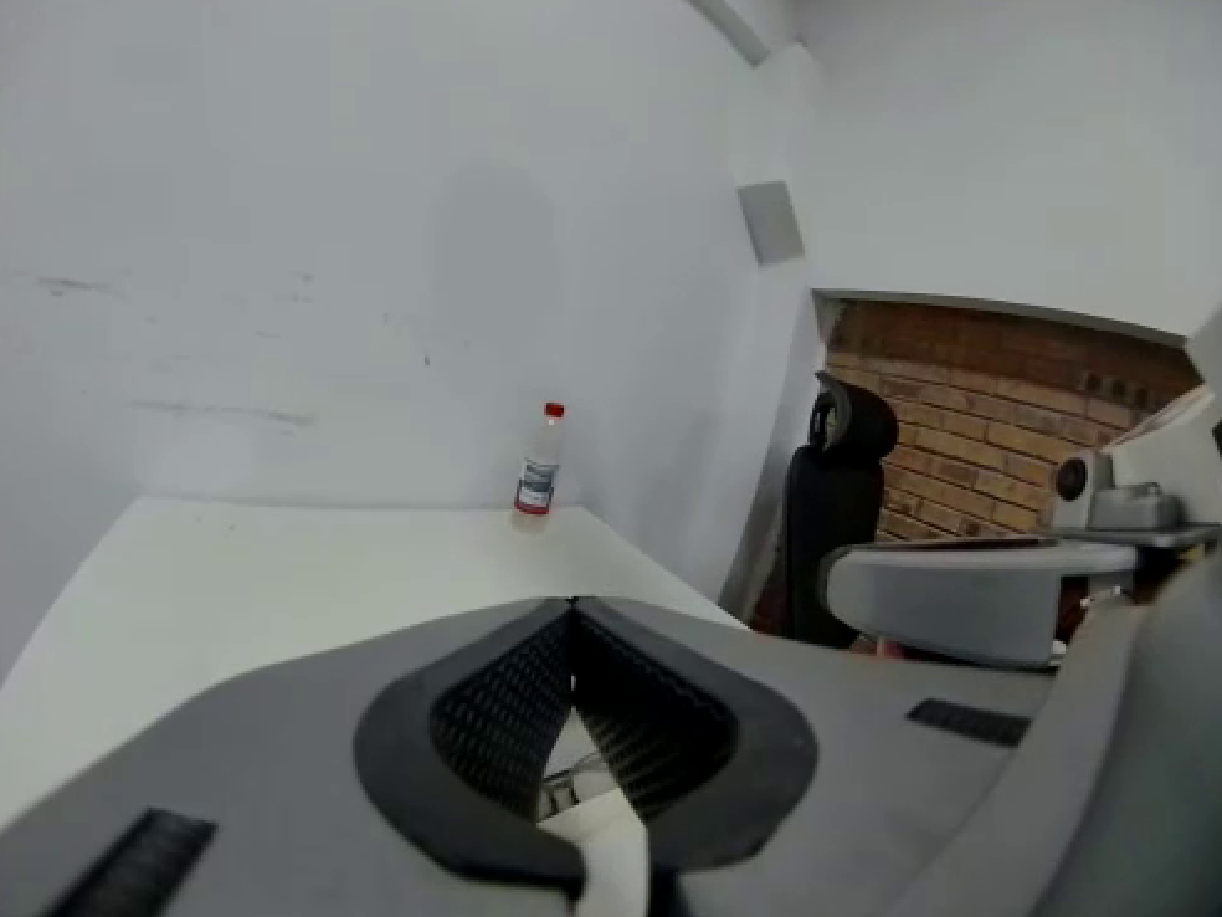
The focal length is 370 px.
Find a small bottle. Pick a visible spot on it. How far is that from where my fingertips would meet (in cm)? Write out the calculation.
Where the fingertips would meet: at (593, 579), depth ≈ 11.0 cm
Small bottle: at (537, 478), depth ≈ 63.1 cm
Forward = object depth − fingertip depth = 63.1 − 11.0 = 52.1 cm
Right of the fingertips ≈ -6.0 cm
Down from the fingertips ≈ 6.9 cm
Distance = √(forward² + right² + down²) = √(52.1² + (-6.0)² + 6.9²) = 52.9 cm
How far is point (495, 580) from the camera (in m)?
0.488
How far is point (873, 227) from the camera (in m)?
0.801
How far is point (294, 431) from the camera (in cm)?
50.5
